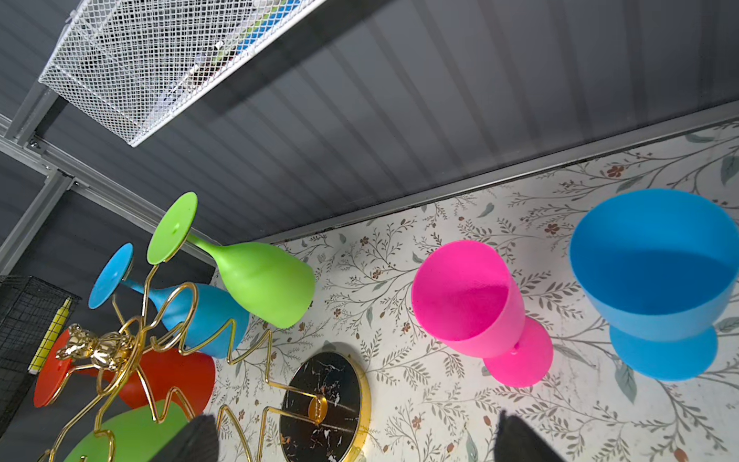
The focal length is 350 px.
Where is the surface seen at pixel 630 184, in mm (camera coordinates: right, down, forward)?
(295, -49, 413)

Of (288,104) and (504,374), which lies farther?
(288,104)

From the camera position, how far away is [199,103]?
21.25 inches

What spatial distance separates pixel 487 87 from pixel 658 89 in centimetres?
18.6

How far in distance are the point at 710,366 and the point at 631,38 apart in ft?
0.980

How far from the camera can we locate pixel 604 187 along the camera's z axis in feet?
1.406

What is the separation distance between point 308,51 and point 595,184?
382 millimetres

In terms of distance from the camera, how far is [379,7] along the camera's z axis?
0.383 m

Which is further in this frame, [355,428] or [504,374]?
[355,428]

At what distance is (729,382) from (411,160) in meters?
0.421

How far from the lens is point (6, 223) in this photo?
25.55 inches

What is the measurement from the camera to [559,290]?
40.3 centimetres

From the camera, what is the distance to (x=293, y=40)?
16.95 inches

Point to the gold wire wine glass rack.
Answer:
[324,413]

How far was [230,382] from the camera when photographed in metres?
0.665

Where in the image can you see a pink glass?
(466, 297)

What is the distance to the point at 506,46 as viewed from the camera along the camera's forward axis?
39.9 cm

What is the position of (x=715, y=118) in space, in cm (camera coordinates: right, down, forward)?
(37.2, -11.3, 39.7)

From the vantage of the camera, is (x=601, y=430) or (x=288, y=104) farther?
(x=288, y=104)
